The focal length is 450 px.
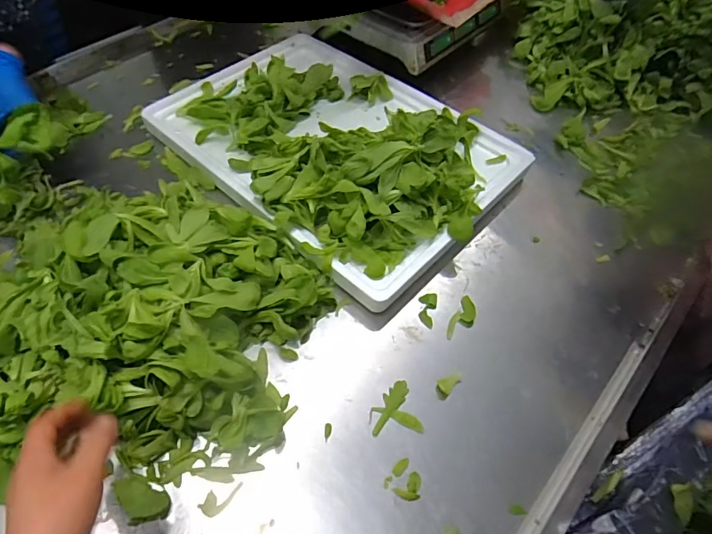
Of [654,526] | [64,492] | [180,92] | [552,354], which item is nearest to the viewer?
[64,492]

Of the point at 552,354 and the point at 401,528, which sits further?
the point at 552,354

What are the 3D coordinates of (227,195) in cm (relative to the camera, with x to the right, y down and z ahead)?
(-19.9, -11.0, 68.1)

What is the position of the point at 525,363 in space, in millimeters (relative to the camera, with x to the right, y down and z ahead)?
(204, 118, 567)

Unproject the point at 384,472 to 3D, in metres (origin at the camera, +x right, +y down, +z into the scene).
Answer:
(0.029, 0.216, 0.478)

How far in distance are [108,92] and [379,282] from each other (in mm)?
629

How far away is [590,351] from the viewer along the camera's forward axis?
0.575 m

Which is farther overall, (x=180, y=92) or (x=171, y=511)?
(x=180, y=92)

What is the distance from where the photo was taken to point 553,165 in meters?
0.767

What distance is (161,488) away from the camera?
448 mm

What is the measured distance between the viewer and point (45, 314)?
19.24 inches

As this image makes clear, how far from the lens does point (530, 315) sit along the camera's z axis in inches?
23.91

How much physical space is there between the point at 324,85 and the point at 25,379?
635mm

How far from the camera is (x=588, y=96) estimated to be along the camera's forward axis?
0.858m

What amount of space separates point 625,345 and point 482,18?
686 mm

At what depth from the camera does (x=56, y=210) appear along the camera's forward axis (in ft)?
2.098

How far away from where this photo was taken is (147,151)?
726 mm

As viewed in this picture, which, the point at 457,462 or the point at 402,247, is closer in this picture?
the point at 457,462

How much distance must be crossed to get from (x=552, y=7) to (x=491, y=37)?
125 millimetres

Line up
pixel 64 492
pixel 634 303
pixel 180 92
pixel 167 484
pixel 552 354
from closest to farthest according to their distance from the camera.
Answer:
pixel 64 492 → pixel 167 484 → pixel 552 354 → pixel 634 303 → pixel 180 92

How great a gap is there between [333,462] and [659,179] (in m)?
0.698

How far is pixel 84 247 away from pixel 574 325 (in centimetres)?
60.9

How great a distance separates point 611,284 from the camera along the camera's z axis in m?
0.650
